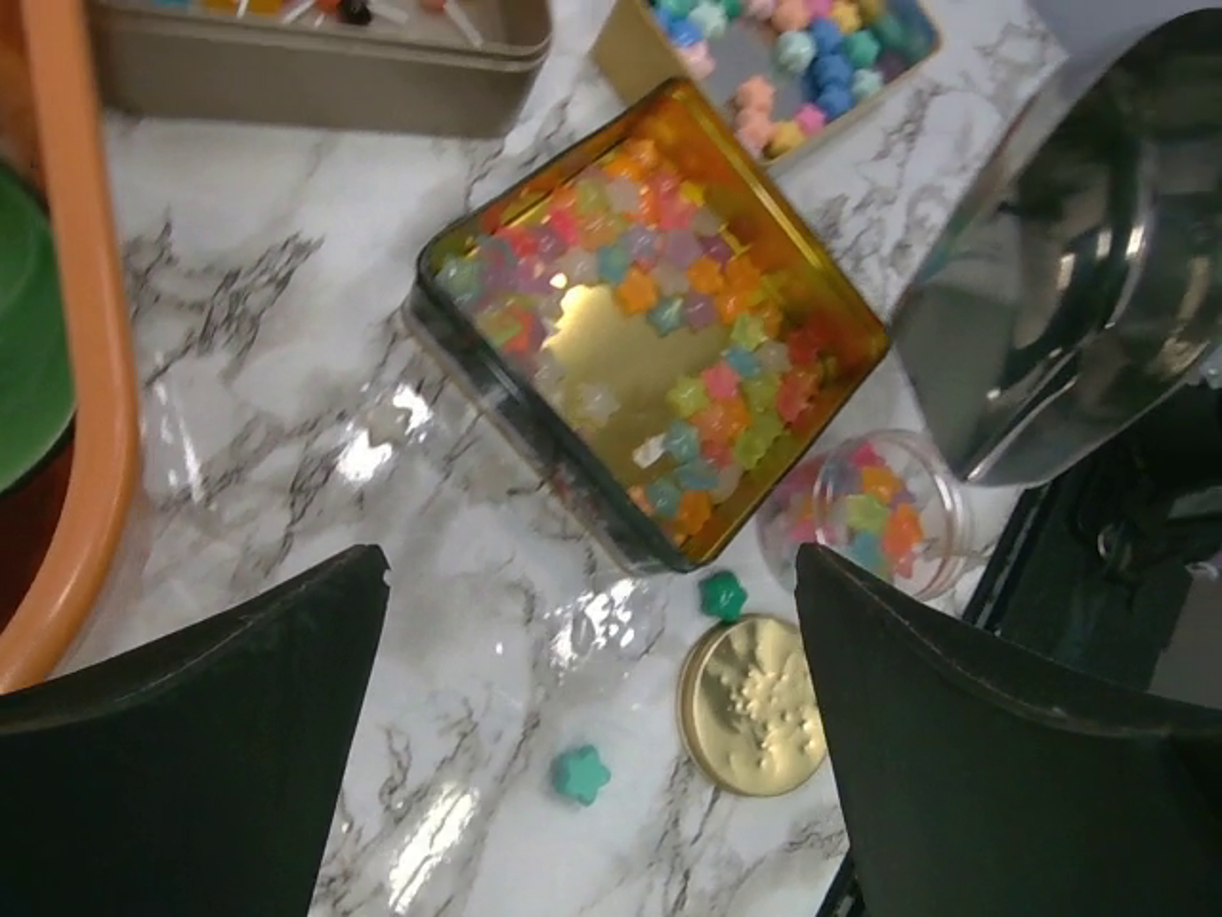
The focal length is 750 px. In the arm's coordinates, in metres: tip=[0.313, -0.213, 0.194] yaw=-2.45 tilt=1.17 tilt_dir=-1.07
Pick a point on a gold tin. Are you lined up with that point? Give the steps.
Gold tin: at (613, 352)
Going straight down, the gripper lands at: (431, 613)
Error right in the image ≈ 0.078 m
Error up in the image ≈ 0.125 m
Image right, in the arm's axes = (cos(yaw), sin(yaw)) = (cos(-2.45), sin(-2.45)) = (-0.770, -0.638)
Image up, in the arm's axes = (-sin(yaw), cos(yaw)) = (0.638, -0.770)
Move = error right · image right + error up · image up = 0.078 · (-0.770, -0.638) + 0.125 · (0.638, -0.770) = (0.020, -0.146) m
Goal = tip + move = (0.313, -0.213) + (0.020, -0.146) = (0.333, -0.359) m
Length of the move = √(0.020² + (-0.146)²) = 0.147 m
Lined up (within 0.02 m)? 0.147 ≥ 0.02, so no
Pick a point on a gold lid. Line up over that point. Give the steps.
Gold lid: at (749, 711)
Going straight down, the gripper lands at: (431, 613)
Error right in the image ≈ 0.148 m
Error up in the image ≈ -0.043 m
Image right, in the arm's axes = (cos(yaw), sin(yaw)) = (cos(-2.45), sin(-2.45)) = (-0.770, -0.638)
Image up, in the arm's axes = (-sin(yaw), cos(yaw)) = (0.638, -0.770)
Move = error right · image right + error up · image up = 0.148 · (-0.770, -0.638) + (-0.043) · (0.638, -0.770) = (-0.141, -0.061) m
Goal = tip + move = (0.313, -0.213) + (-0.141, -0.061) = (0.172, -0.274) m
Length of the move = √((-0.141)² + (-0.061)²) = 0.154 m
Lined up before the move (within 0.02 m)? 0.154 ≥ 0.02, so no
